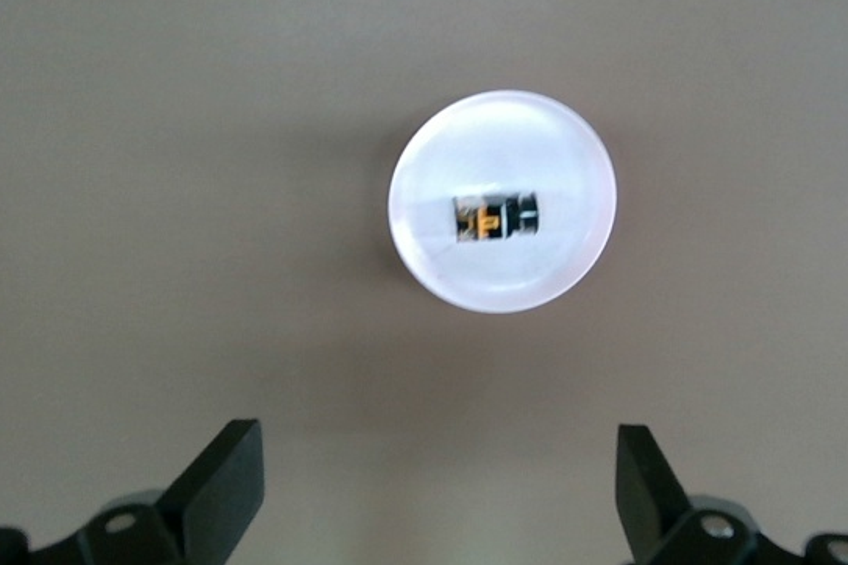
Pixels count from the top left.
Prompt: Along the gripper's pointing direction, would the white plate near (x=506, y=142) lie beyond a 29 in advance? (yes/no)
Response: No.

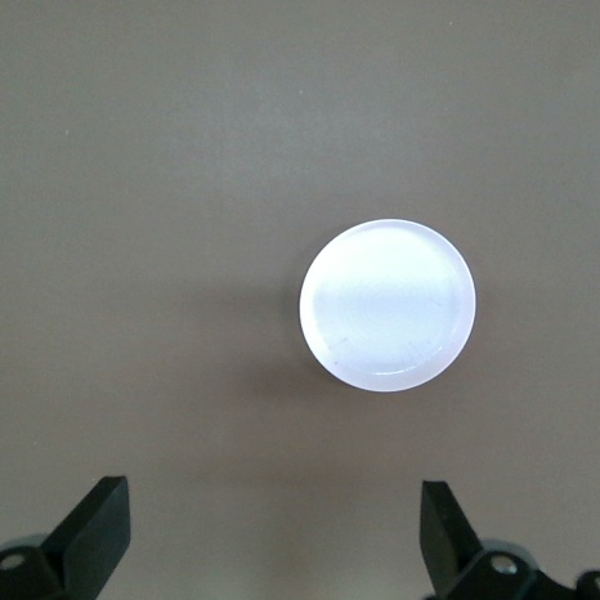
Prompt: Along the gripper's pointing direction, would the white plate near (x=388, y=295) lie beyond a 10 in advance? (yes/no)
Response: Yes.

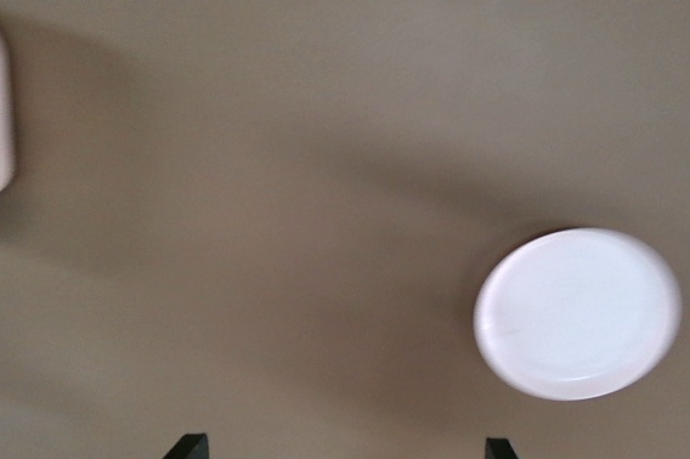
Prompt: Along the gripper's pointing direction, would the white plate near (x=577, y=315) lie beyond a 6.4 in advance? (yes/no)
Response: Yes.

